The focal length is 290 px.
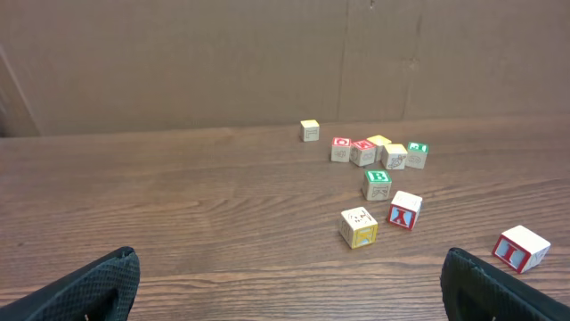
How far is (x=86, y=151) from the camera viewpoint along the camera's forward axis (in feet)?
1.733

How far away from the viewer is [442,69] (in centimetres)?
58.7

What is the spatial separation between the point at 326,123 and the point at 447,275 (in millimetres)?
547

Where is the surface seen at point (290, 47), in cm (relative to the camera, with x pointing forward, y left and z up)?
(54.6, -0.8, 21.4)

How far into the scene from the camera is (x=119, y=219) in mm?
363

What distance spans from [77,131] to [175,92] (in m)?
0.234

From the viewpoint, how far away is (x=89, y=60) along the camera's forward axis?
535 mm

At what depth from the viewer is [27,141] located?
573 millimetres

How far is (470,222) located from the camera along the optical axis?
13.61 inches

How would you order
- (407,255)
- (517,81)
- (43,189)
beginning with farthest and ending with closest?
(517,81), (43,189), (407,255)

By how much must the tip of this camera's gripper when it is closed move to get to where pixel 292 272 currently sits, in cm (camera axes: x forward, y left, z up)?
(19.6, -0.7, -7.8)

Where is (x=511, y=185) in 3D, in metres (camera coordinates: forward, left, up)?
(0.406, -0.319, -0.035)

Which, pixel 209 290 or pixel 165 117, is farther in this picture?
pixel 165 117

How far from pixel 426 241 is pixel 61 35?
2.191ft

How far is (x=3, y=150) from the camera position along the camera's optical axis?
540 millimetres

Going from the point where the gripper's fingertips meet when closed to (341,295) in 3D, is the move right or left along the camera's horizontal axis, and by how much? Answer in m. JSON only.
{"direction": "right", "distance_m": 0.052}

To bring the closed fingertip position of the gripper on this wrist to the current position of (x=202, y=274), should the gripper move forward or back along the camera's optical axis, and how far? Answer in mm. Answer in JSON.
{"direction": "forward", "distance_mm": 196}

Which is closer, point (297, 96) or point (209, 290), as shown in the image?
point (209, 290)

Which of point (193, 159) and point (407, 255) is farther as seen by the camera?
point (193, 159)

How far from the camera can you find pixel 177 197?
1.316 ft

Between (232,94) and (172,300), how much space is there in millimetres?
413

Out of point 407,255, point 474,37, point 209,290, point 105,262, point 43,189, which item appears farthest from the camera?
point 474,37

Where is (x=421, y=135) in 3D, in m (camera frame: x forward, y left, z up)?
(0.552, -0.258, 0.048)

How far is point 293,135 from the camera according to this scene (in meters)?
0.564

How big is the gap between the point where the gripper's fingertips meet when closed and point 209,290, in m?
0.213

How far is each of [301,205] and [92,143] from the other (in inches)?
17.51

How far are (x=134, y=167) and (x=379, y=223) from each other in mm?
392
